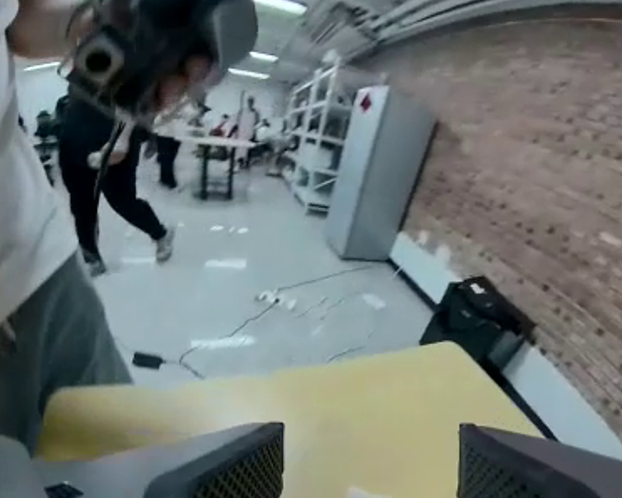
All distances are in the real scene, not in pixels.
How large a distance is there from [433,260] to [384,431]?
2.003m

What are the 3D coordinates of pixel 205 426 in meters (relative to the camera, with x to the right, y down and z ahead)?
(-0.125, 0.185, 0.234)

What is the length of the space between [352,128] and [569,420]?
105.95 inches

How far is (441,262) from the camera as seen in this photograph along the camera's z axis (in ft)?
6.327

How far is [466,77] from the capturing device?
1.776m

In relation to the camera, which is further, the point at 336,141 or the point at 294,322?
the point at 336,141

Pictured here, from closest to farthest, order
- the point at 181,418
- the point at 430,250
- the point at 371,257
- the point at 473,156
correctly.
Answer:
the point at 181,418
the point at 473,156
the point at 430,250
the point at 371,257

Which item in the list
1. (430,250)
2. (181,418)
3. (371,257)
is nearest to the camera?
(181,418)

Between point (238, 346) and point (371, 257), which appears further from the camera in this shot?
point (371, 257)

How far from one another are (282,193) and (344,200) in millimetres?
1872

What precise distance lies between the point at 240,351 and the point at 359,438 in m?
1.134

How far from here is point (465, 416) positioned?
0.890 feet

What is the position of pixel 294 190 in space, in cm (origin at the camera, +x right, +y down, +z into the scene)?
(-26.8, -91.1, 406.4)

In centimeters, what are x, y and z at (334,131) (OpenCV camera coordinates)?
(27.3, -159.4, 341.9)

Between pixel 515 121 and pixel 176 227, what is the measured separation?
9.456ft

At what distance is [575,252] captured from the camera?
93.6 centimetres

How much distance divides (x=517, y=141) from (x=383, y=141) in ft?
3.314

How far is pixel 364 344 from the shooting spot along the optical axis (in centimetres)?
143.1

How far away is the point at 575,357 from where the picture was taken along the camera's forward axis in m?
0.812

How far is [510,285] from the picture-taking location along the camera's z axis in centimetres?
131.2

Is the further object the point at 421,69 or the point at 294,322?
the point at 421,69

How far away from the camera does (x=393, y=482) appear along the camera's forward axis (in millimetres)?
192

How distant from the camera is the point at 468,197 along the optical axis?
1722 mm
